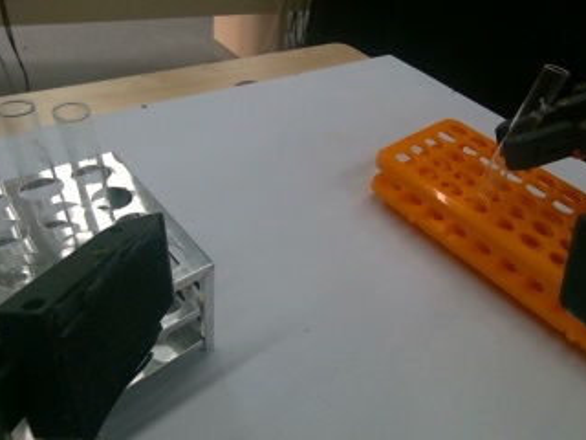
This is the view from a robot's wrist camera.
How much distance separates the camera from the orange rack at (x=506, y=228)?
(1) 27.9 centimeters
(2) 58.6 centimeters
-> (1)
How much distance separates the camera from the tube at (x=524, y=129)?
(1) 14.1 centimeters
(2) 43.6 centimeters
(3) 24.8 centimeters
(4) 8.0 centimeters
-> (3)
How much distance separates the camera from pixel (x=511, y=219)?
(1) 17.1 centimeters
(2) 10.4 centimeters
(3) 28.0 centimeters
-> (3)
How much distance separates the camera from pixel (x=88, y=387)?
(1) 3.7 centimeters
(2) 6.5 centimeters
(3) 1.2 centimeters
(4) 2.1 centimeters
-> (2)
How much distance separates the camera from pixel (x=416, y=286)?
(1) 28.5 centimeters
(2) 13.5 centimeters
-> (1)
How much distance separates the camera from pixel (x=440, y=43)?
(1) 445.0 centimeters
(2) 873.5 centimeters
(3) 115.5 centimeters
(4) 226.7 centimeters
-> (3)
